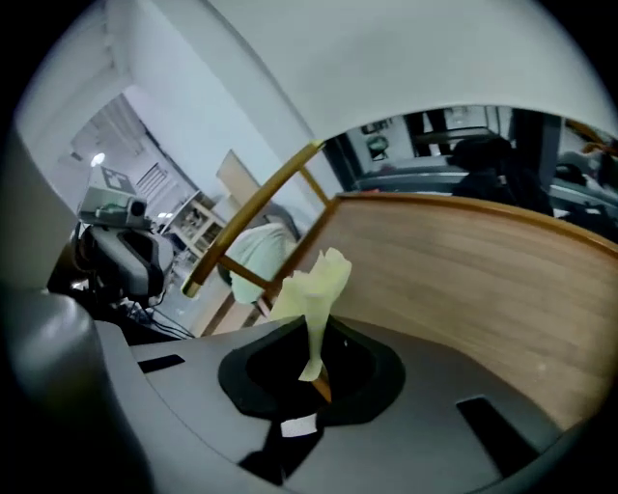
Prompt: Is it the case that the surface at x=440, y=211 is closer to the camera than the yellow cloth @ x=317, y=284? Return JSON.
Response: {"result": false}

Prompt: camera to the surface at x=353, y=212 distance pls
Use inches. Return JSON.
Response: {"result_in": 11}

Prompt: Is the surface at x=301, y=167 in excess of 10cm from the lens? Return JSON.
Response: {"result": true}

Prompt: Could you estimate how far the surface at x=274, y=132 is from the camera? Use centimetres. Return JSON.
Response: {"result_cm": 49}

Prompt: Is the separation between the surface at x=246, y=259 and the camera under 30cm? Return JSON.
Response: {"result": false}

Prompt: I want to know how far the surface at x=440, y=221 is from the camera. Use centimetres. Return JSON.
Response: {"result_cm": 16}

